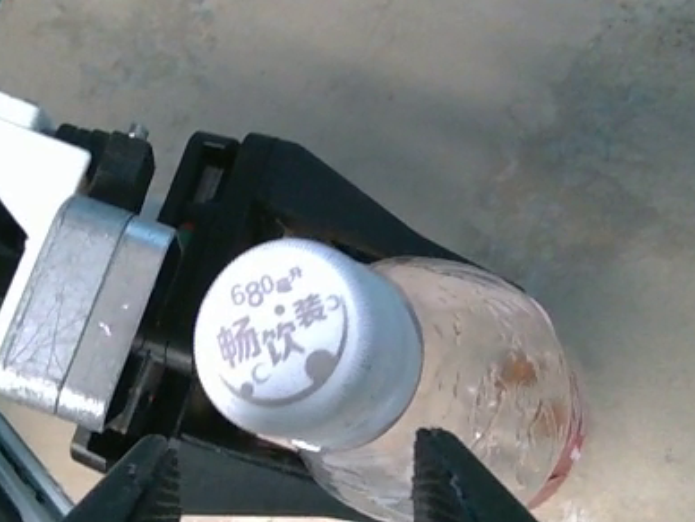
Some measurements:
Input: Tell me if the white cap at (308, 341) is farther away than the surface at (145, 467).
[A] Yes
[B] No
Output: A
Input: Tell me if the surface at (85, 341) is farther away than the surface at (231, 291).
[A] Yes
[B] No
Output: A
Input: Tell me if the surface at (346, 323) is farther away than the surface at (488, 31).
[A] Yes
[B] No
Output: B
